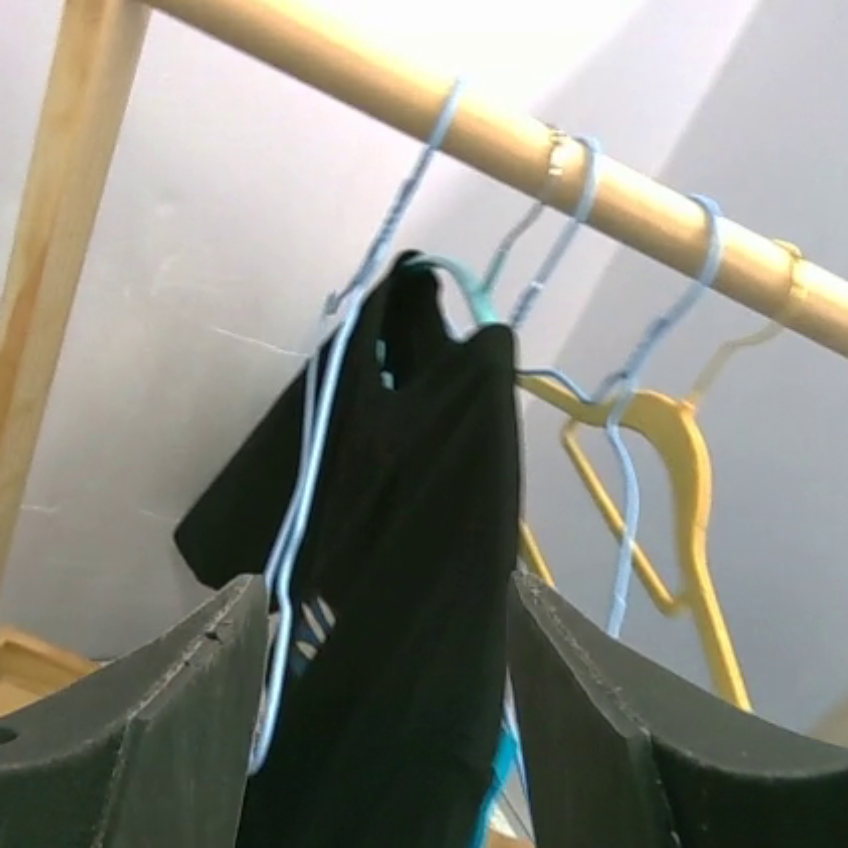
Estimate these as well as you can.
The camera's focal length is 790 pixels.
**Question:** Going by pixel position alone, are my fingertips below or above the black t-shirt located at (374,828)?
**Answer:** above

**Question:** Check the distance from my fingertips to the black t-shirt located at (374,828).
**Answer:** ~5.7 inches

